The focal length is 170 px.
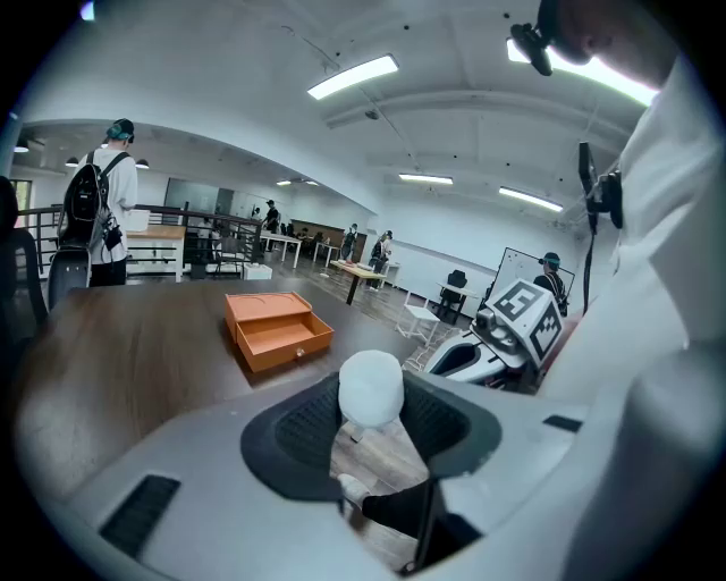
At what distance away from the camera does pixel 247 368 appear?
0.33 meters

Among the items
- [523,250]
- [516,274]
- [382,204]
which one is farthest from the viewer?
[382,204]

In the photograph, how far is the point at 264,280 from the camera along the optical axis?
84.7cm

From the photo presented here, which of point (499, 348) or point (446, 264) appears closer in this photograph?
point (499, 348)

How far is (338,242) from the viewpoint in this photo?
18.779ft

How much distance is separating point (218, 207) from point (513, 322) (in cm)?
674.4

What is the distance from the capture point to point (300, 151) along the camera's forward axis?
9.200 ft

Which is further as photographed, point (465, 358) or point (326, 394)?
point (465, 358)

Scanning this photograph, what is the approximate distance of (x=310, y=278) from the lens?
3.84 meters

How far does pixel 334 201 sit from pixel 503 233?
549.2cm

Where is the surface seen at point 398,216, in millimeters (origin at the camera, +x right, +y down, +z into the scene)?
(1098, -2469, 5305)

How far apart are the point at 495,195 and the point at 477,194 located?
19.93 inches

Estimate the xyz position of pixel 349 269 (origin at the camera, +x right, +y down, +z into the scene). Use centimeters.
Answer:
(-19.7, -28.4, 220.3)

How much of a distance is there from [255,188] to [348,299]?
5358 millimetres

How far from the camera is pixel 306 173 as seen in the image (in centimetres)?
313.6

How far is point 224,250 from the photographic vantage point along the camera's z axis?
2.28 m

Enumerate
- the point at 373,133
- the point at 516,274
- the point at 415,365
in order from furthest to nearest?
the point at 373,133, the point at 516,274, the point at 415,365

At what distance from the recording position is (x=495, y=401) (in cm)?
5.9

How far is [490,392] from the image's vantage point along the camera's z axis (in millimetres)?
67

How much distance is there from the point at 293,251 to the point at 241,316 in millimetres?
5751

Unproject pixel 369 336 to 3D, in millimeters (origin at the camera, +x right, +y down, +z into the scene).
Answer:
(16, 175, 650)

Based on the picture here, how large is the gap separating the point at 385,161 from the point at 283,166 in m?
2.68

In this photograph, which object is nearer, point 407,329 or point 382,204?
point 407,329
